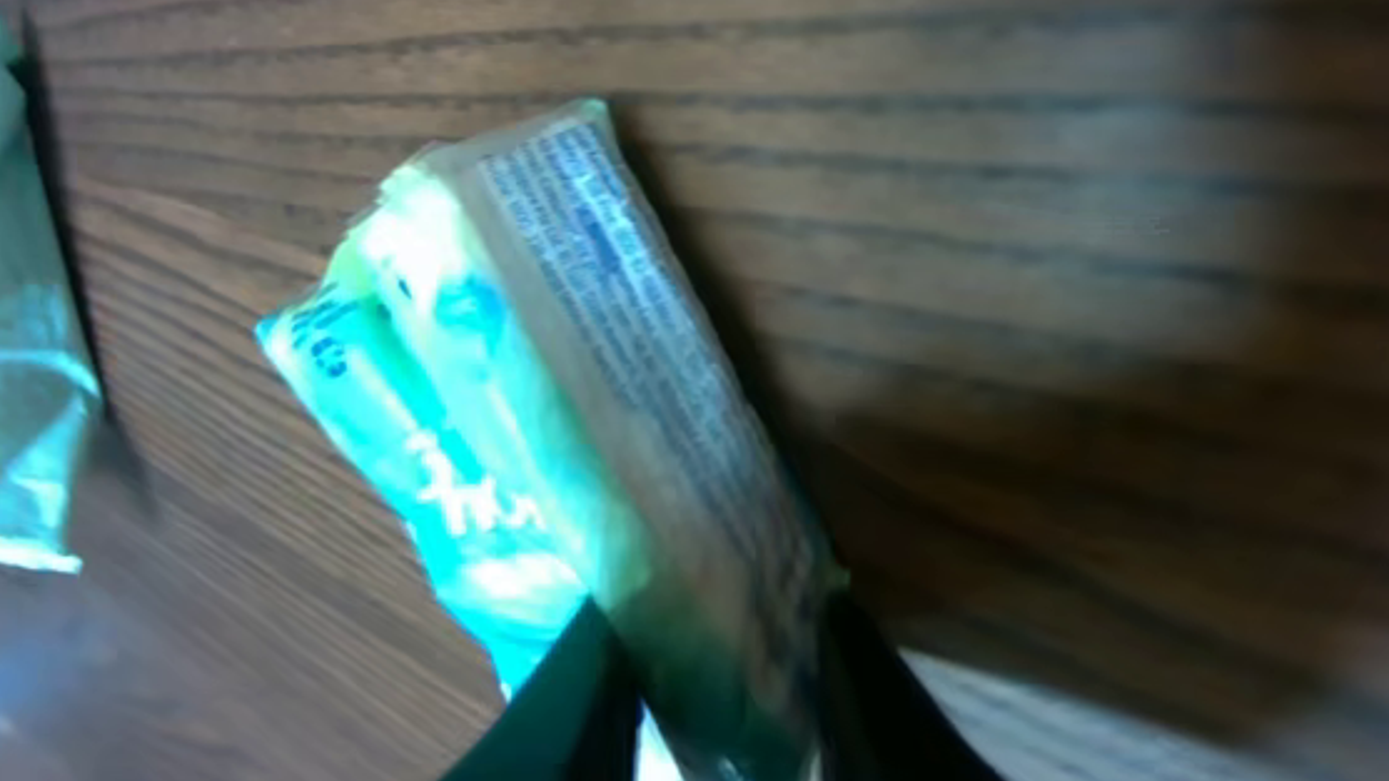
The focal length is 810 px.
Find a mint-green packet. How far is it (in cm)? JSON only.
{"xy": [497, 355], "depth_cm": 7.4}
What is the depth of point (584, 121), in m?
0.090
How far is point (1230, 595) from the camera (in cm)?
7.7
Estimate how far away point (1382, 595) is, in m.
0.071
